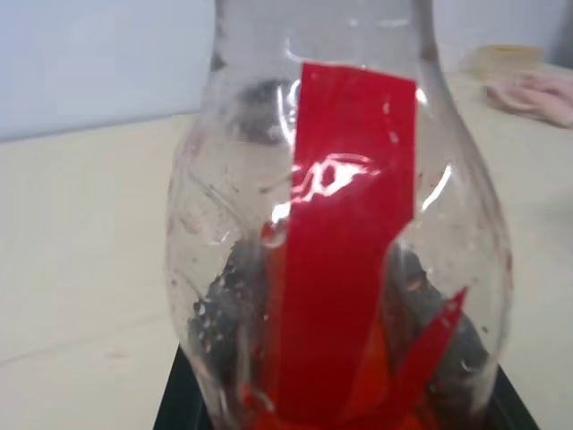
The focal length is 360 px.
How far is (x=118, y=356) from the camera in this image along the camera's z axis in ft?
0.707

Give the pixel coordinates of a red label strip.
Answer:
(345,252)

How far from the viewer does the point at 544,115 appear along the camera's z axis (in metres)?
0.490
